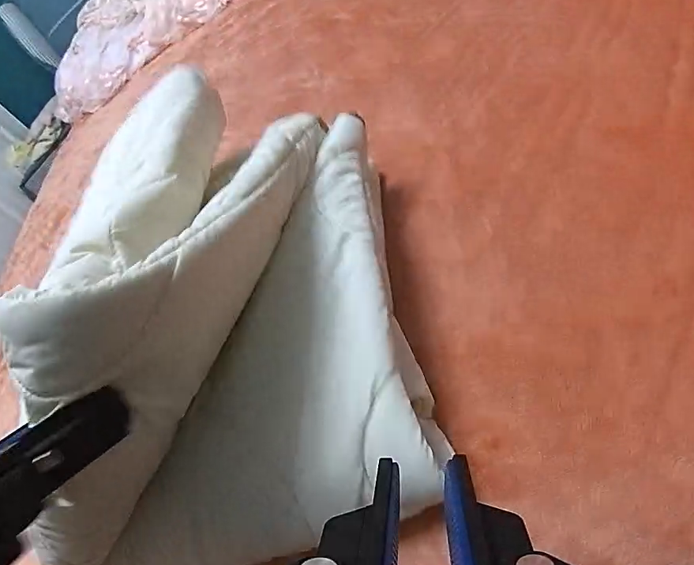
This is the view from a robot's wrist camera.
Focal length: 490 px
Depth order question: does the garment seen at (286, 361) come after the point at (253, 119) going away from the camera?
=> Nope.
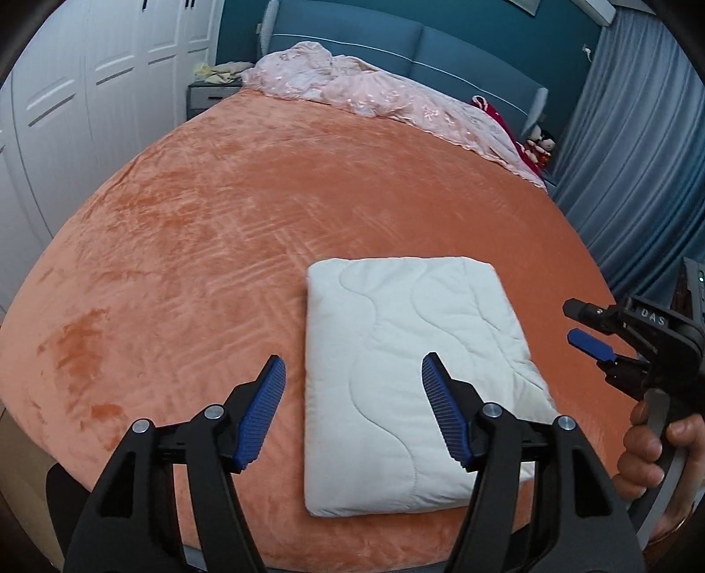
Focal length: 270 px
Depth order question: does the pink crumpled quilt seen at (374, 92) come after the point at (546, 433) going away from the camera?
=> Yep.
